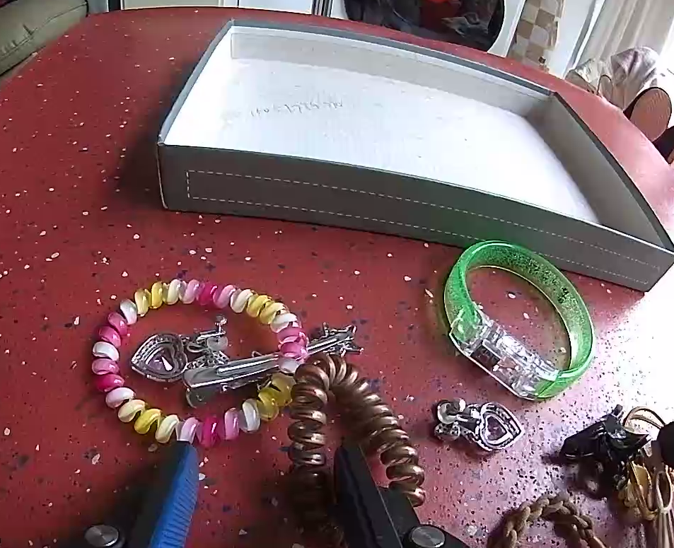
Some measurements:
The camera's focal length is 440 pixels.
Could you estimate how far pixel (363, 211) is from the camera? (Unit: cm)
Answer:
18.9cm
Could you estimate how far pixel (429, 170) is from the camera? (Unit: cm)
Answer:
24.4cm
Could you estimate how far pixel (525, 56) is from the camera? (Unit: cm)
Answer:
128.2cm
Could you estimate how far pixel (155, 533) is from the camera? (Unit: cm)
Answer:
6.8cm
Could you estimate how far pixel (123, 129) is from the camera? (Unit: cm)
Answer:
23.2cm
Could you estimate how far pixel (38, 269) is from the camera? (Unit: cm)
Answer:
15.3cm
